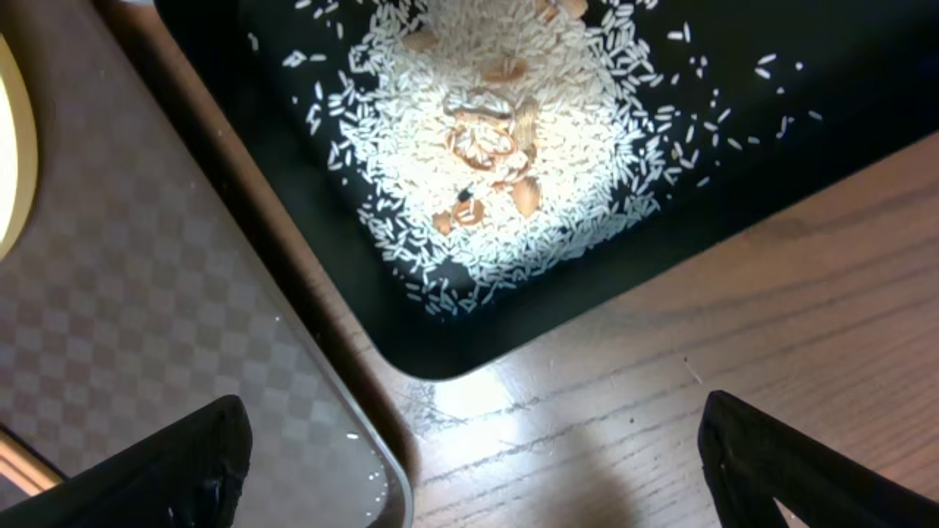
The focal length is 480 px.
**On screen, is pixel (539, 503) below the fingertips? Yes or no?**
yes

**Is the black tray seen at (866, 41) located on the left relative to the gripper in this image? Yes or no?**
no

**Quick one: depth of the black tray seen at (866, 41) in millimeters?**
188

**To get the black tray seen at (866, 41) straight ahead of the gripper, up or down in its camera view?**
up

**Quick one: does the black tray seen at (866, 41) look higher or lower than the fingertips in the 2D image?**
higher

